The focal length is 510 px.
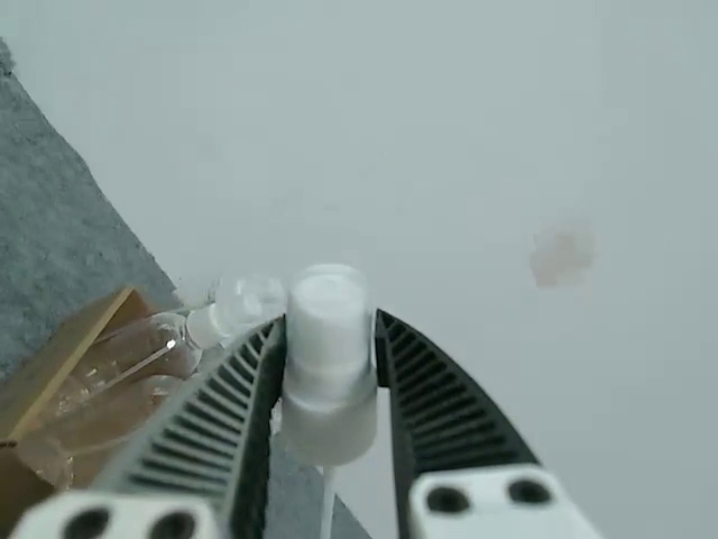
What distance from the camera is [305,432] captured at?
0.132 meters

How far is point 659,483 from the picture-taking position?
2.112 feet

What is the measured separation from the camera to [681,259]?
54.7 cm

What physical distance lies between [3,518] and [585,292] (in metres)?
0.537

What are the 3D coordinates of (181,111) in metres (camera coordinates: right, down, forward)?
(-0.162, -0.152, 0.468)

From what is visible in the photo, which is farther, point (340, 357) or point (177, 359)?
point (177, 359)

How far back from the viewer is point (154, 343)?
0.304 metres

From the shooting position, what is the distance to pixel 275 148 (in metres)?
0.475

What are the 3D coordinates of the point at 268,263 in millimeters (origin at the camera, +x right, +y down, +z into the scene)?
(-90, -13, 509)

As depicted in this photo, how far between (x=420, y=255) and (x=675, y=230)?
0.272 meters

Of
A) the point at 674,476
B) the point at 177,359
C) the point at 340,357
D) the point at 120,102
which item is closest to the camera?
the point at 340,357

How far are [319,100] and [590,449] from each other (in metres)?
0.518

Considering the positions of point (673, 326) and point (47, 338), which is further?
point (673, 326)

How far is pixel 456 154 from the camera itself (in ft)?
1.641

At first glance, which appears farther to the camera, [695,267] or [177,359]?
[695,267]

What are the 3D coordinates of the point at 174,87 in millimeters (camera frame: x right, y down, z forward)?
(-166, -172, 462)

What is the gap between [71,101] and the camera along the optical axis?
46.0 cm

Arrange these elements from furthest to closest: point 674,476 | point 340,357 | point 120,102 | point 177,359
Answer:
point 674,476 → point 120,102 → point 177,359 → point 340,357

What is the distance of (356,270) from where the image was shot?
1.682 feet

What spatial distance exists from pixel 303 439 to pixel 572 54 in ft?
1.567

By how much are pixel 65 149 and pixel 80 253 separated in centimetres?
9.7

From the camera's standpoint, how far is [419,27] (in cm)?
46.2

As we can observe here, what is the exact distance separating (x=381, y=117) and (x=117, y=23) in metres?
0.248
